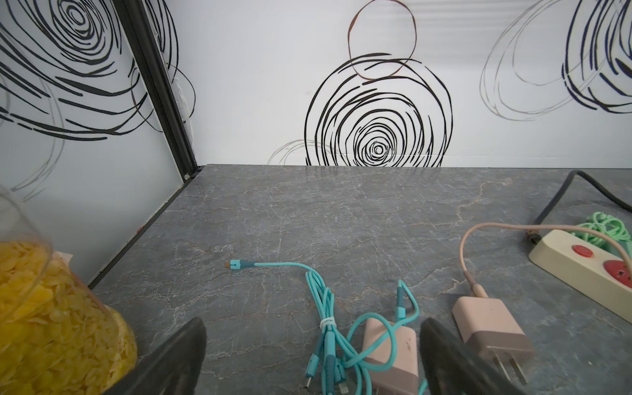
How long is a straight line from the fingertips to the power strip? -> Approx. 31.3 cm
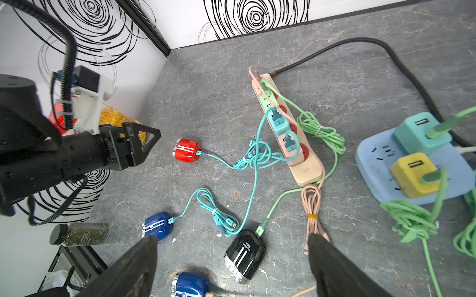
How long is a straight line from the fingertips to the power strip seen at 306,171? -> Approx. 22.1 cm
